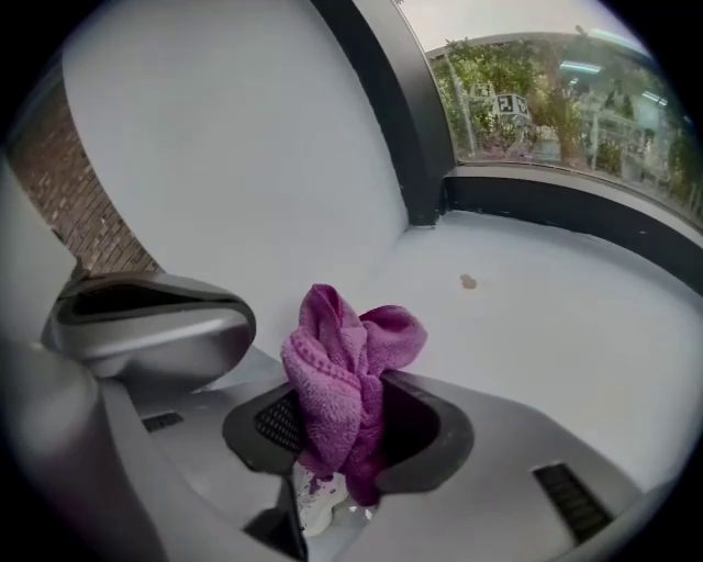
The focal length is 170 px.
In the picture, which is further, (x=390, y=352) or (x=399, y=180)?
(x=399, y=180)

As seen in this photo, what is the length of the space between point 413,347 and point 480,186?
214 millimetres

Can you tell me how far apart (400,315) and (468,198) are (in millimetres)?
199

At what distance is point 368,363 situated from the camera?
86 mm

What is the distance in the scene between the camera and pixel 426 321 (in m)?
0.13

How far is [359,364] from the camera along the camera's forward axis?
0.08m

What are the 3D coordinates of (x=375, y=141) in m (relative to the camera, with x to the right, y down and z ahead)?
(0.027, -0.167, 0.156)

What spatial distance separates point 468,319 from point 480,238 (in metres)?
0.10

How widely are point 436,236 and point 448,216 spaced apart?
0.156ft

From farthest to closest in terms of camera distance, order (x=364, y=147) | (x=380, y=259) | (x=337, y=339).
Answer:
(x=380, y=259), (x=364, y=147), (x=337, y=339)

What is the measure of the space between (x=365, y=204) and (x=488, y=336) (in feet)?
0.56

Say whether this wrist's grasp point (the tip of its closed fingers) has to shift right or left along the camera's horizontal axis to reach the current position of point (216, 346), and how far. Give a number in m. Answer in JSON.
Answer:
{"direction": "left", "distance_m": 0.039}

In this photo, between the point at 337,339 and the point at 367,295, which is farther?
the point at 367,295

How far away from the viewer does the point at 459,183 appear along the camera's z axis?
0.18m

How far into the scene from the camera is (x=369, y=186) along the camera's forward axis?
171 millimetres

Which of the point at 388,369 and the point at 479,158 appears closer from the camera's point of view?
the point at 388,369

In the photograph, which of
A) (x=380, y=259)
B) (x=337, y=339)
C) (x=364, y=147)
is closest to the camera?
(x=337, y=339)

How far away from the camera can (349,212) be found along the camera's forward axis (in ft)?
0.55

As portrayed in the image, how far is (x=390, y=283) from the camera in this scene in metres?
0.18

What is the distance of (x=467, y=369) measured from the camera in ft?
0.31

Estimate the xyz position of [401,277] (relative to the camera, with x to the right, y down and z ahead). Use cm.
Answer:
(5.4, -0.9, 17.7)

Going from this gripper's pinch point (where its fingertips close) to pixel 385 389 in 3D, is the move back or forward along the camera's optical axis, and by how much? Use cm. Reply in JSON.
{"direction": "back", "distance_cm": 2.9}

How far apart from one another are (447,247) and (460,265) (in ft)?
0.10

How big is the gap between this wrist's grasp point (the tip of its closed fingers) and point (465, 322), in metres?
0.10

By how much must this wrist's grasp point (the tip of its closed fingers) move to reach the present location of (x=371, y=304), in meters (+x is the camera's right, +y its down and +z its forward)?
(0.028, -0.034, 0.062)

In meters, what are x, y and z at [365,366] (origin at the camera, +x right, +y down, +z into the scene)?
(0.007, 0.042, 0.082)

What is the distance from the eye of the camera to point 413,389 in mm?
67
